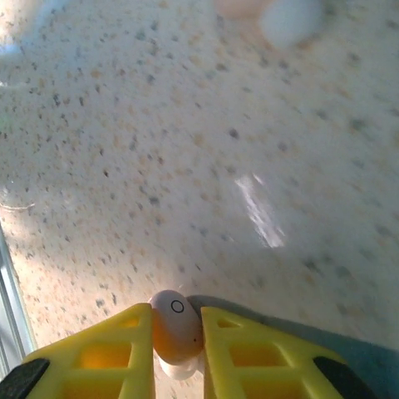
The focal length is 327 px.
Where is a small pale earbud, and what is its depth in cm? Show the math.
Position in the image: (174, 328)
Edges: (173, 290), (181, 379)
Span in pixels = √((181 - 173)² + (379 - 290)²) = 89 px
Real span ≈ 2.6 cm
Distance from the camera = focal length × real span / span in pixels = 327 × 2.6 / 89 = 9.6 cm
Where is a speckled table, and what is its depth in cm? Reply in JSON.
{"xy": [257, 166], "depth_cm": 8.2}
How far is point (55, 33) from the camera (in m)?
0.133
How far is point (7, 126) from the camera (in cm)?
16.9
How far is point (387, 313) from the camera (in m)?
0.066
